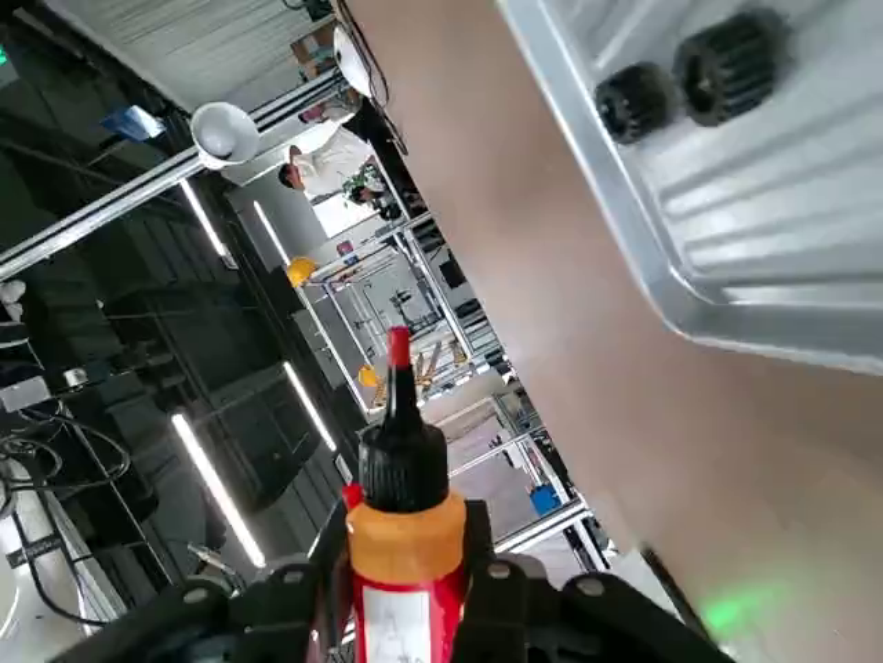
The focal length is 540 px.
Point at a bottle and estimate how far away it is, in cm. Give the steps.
Position in the image: (406, 518)
Endpoints: (347, 498), (454, 493)
Span in the image = sqrt((454 - 347)^2 + (498 - 493)^2) = 107 px
Actual span: about 2.7 cm
Depth = focal length * actual span / span in the image = 540 * 2.7 / 107 = 13.6 cm
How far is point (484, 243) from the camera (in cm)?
69.4
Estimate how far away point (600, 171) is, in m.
0.211
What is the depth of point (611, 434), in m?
0.528
